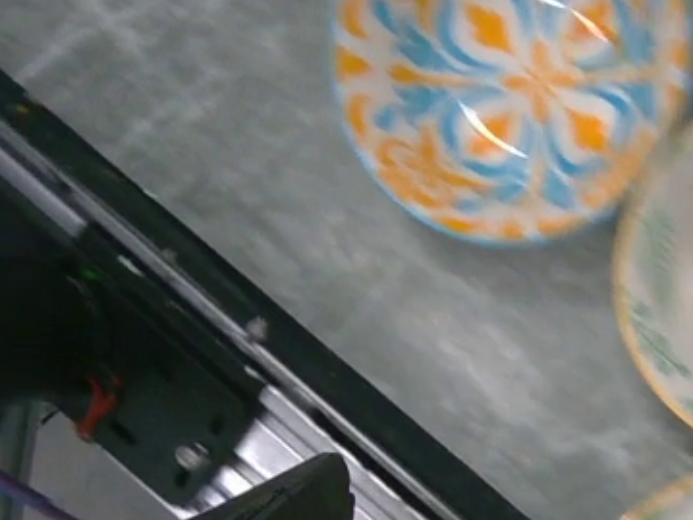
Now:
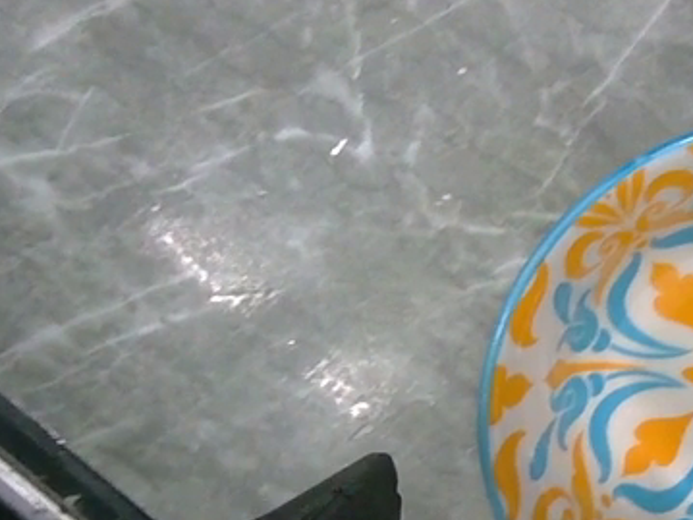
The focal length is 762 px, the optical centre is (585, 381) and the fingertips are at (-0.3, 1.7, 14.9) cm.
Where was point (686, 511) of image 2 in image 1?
[514, 177]
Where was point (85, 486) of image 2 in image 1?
[176, 242]
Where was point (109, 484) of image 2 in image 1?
[185, 234]
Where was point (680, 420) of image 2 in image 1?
[503, 116]
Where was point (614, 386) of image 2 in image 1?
[453, 94]
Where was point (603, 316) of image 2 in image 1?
[435, 43]
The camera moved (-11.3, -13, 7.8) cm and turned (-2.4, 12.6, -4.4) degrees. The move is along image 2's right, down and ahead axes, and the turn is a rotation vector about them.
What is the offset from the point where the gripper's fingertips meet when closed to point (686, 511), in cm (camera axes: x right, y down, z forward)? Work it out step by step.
Same point in image 1: (514, 177)
Lens distortion: small
Corrected for the turn = (514, 177) rotated by (2.4, -12.6, 4.4) degrees = (355, 121)
Parallax in y = 121 - 511 = -390 px
Pixels from centre = 121 - 381 = -260 px
Depth = (focal length * move down - pixels from centre * move ahead) / parallax = (762 * (-13) - (-260) * 7.8) / (-390) = (-9906 - (-2028)) / (-390) = -7878 / (-390) = 20.2 cm
Right of the camera = (x - centre x) * depth / focal length = (686 - 585) * 20.2 / 762 = 2.7 cm
Down from the camera = (y - centre y) * depth / focal length = (511 - 381) * 20.2 / 762 = 3.4 cm
Offset = (right, down, depth) - fingertips = (2.7, 3.4, 20.2) - (-0.3, 1.7, 14.9) = (3.0, 1.7, 5.3) cm
Between the fingers? no
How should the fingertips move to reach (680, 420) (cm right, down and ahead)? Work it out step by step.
Same point in image 1: (503, 116)
Lens distortion: small
Corrected for the turn = (503, 116) rotated by (2.4, -12.6, 4.4) degrees = (348, 53)
Parallax in y = 53 - 420 = -367 px
Pixels from centre = 53 - 381 = -328 px
Depth = (focal length * move down - pixels from centre * move ahead) / parallax = (762 * (-13) - (-328) * 7.8) / (-367) = (-9906 - (-2558.4)) / (-367) = -7347.6 / (-367) = 20.0 cm
Right of the camera = (x - centre x) * depth / focal length = (680 - 585) * 20.0 / 762 = 2.5 cm
Down from the camera = (y - centre y) * depth / focal length = (420 - 381) * 20.0 / 762 = 1.0 cm
Offset = (right, down, depth) - fingertips = (2.5, 1.0, 20.0) - (-0.3, 1.7, 14.9) = (2.8, -0.7, 5.1) cm
Between the fingers? no
